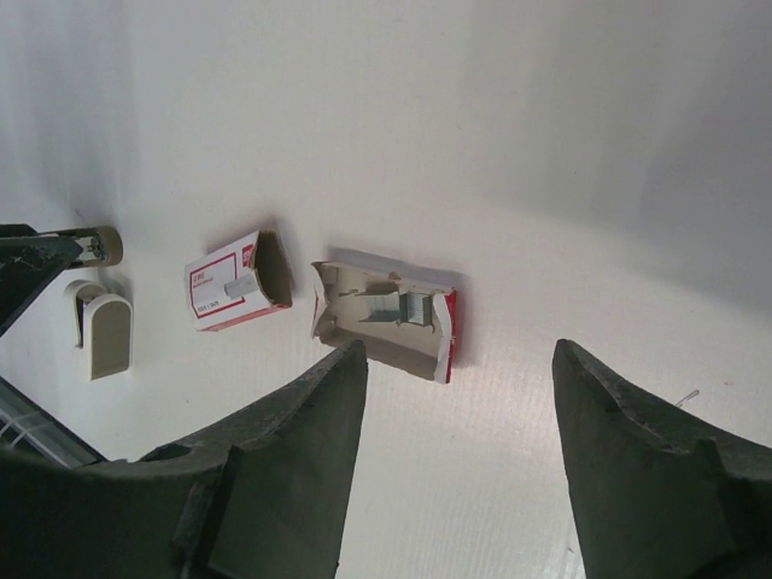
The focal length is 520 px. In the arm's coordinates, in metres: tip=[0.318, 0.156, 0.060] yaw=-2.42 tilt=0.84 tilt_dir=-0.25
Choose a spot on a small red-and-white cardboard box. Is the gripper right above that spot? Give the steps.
Small red-and-white cardboard box: at (238, 278)
Spot straight below the gripper: (536, 307)
Error right in the picture ≈ -0.150 m
Error up in the picture ≈ -0.003 m
Picture right, in the arm's axes = (cos(yaw), sin(yaw)) = (cos(-2.42), sin(-2.42)) = (-0.751, -0.661)
Picture up, in the arm's axes = (-sin(yaw), cos(yaw)) = (0.661, -0.751)
Move = error right × picture right + error up × picture up = -0.150 × (-0.751, -0.661) + (-0.003) × (0.661, -0.751) = (0.111, 0.101) m
Goal = tip + move = (0.318, 0.156) + (0.111, 0.101) = (0.429, 0.257) m
Length of the move = √(0.111² + 0.101²) = 0.150 m
Lined up (within 0.02 m)? 0.150 ≥ 0.02, so no
